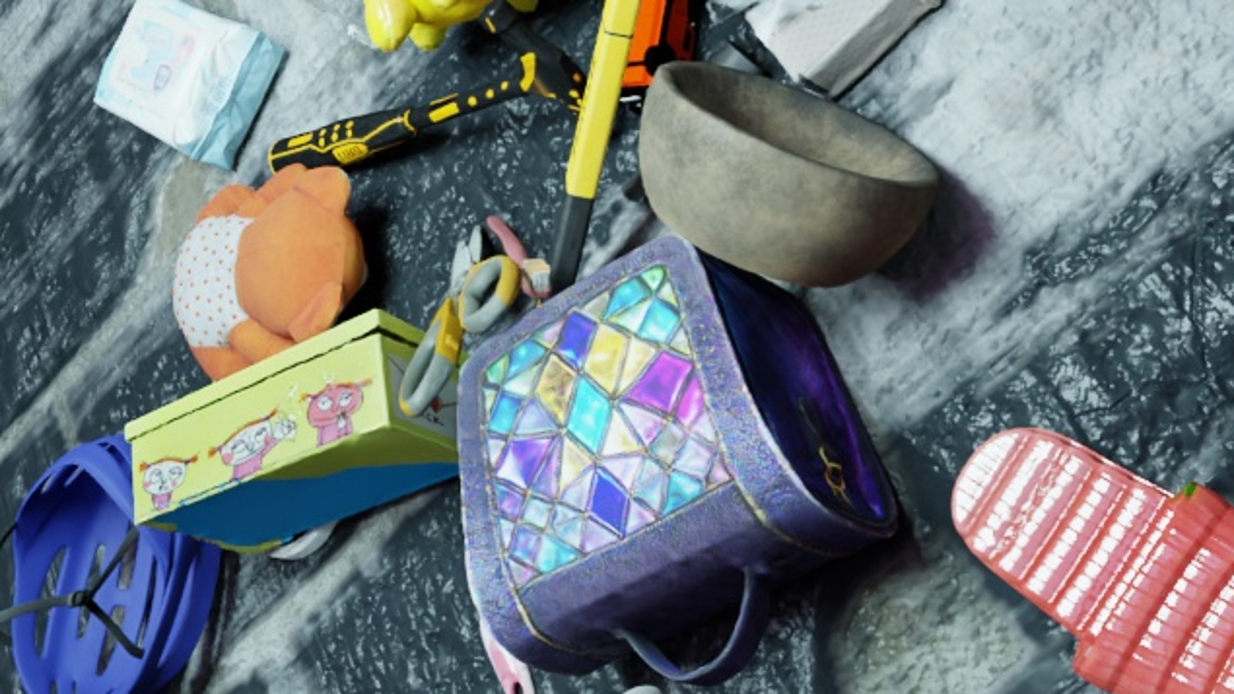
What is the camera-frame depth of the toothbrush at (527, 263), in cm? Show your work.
Opposite edges: (496, 214), (545, 298)
Actual size across the view ≈ 6.1 cm
Size in the image = √((545 - 496)² + (298 - 214)²) = 97 px
Focal length ≈ 1780 px
Distance = focal length · actual size / size in the image = 1780 · 6.1 / 97 = 111.9 cm
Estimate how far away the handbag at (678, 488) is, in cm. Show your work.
Opposite edges: (678, 238), (678, 682)
Actual size across the view ≈ 24.2 cm
Size in the image = 682 - 238 = 444 px
Distance = focal length · actual size / size in the image = 1780 · 24.2 / 444 = 97.0 cm
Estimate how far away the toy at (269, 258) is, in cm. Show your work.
Opposite edges: (174, 315), (359, 232)
Actual size across the view ≈ 14.4 cm
Size in the image = √((359 - 174)² + (315 - 232)²) = 203 px
Distance = focal length · actual size / size in the image = 1780 · 14.4 / 203 = 126.3 cm
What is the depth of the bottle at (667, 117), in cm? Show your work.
Opposite edges: (622, 192), (773, 69)
Actual size across the view ≈ 11.9 cm
Size in the image = √((773 - 622)² + (192 - 69)²) = 195 px
Distance = focal length · actual size / size in the image = 1780 · 11.9 / 195 = 108.6 cm
